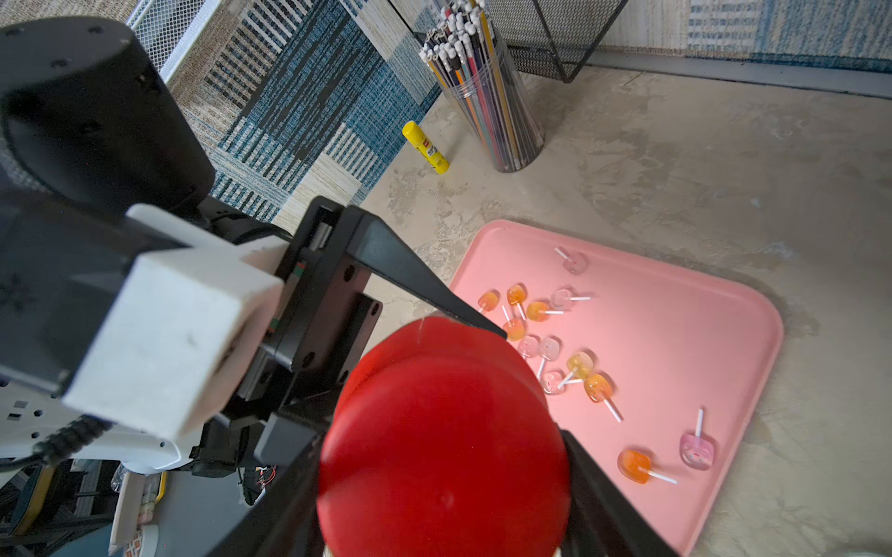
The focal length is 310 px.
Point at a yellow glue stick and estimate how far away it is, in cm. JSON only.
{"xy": [413, 132], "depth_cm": 48.6}
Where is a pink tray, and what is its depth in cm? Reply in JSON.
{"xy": [683, 333], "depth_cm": 27.3}
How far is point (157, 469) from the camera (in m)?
0.395
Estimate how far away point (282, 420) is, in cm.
12.7
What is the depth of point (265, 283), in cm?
7.2
